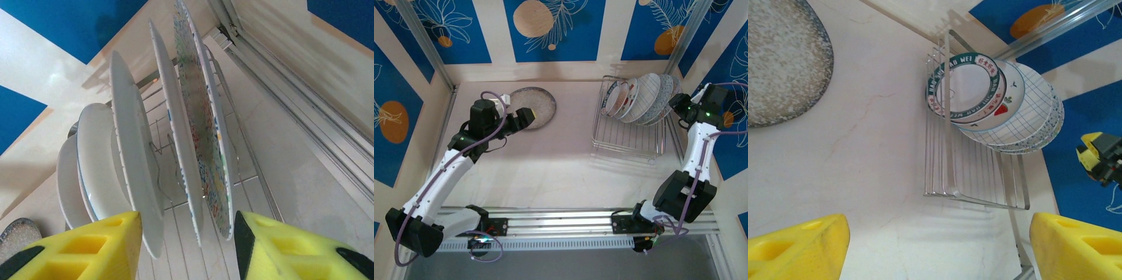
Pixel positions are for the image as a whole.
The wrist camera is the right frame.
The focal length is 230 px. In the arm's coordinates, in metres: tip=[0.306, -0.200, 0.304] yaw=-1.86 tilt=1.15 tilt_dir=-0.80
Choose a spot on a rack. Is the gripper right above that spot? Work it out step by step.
Rack: at (949, 153)
Spot straight below the gripper: (759, 247)
Error right in the picture ≈ 0.236 m
Error up in the picture ≈ 0.166 m
Picture right, in the arm's axes = (cos(yaw), sin(yaw)) = (cos(-1.86), sin(-1.86)) = (-0.285, -0.958)
Picture up, in the arm's axes = (-sin(yaw), cos(yaw)) = (0.958, -0.285)
Move = error right × picture right + error up × picture up = 0.236 × (-0.285, -0.958) + 0.166 × (0.958, -0.285) = (0.092, -0.273) m
Target = tip + move = (0.306, -0.200) + (0.092, -0.273) = (0.398, -0.473) m
Distance to move = √(0.092² + (-0.273)²) = 0.288 m
Lined up (within 0.02 m)? 0.288 ≥ 0.02, so no
